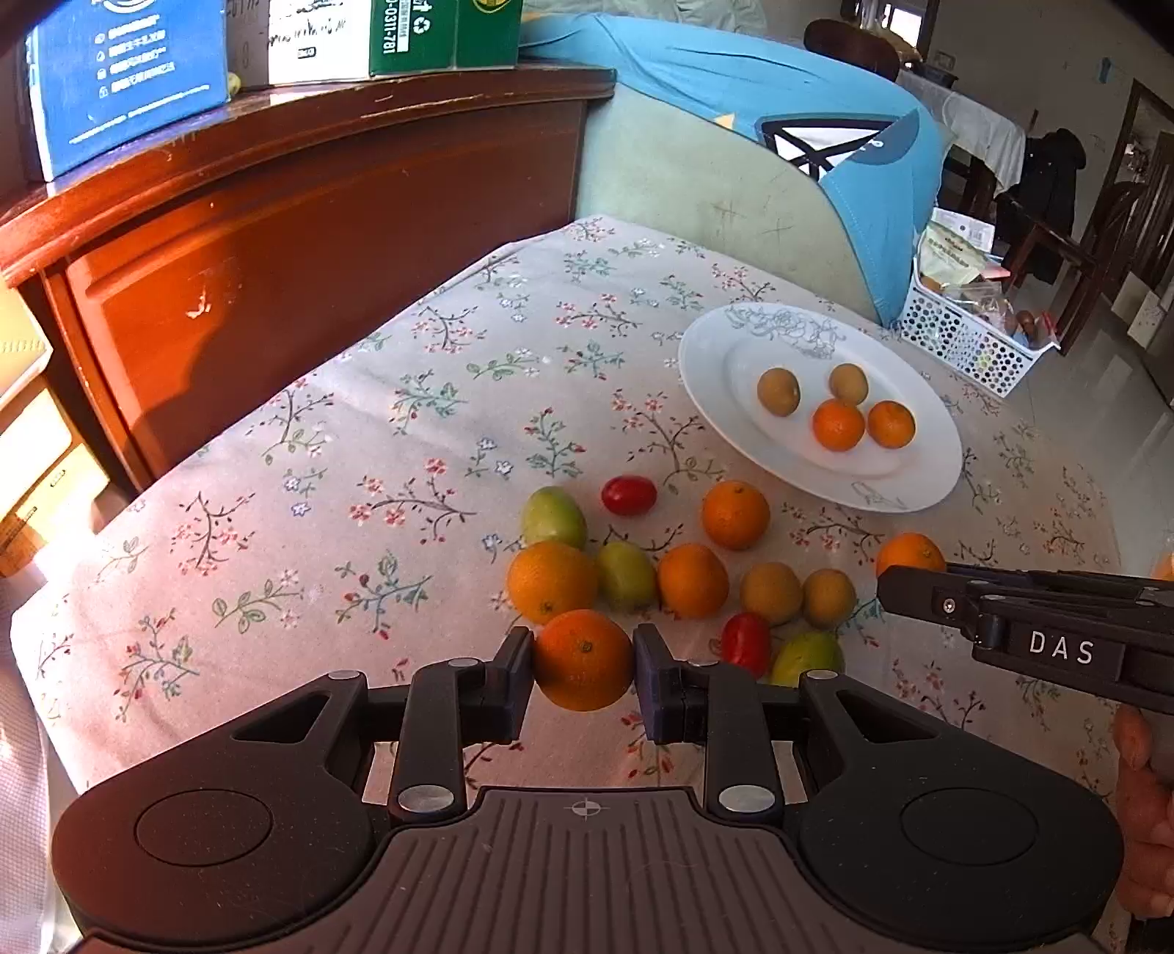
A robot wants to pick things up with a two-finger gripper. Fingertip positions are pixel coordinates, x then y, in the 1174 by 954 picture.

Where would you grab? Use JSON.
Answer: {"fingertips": [[680, 501], [779, 550]]}

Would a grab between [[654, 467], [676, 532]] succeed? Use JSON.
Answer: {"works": false, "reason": "slips"}

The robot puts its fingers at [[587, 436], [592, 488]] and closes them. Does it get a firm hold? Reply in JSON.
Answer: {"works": false, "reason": "misses"}

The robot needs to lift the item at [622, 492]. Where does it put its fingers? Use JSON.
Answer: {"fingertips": [[564, 509], [686, 493]]}

